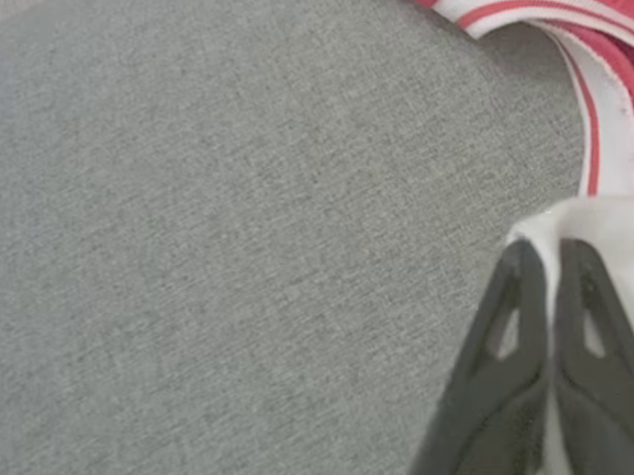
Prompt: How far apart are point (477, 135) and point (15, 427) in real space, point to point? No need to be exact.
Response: ~15 cm

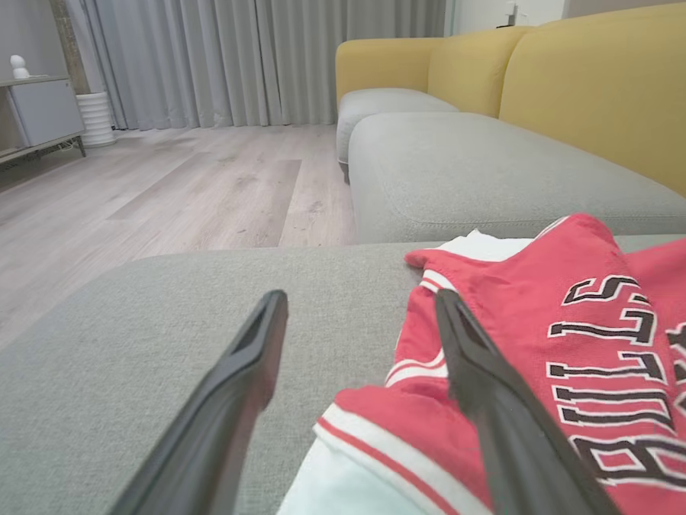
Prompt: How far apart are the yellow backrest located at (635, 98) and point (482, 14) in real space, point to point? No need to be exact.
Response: ~200 cm

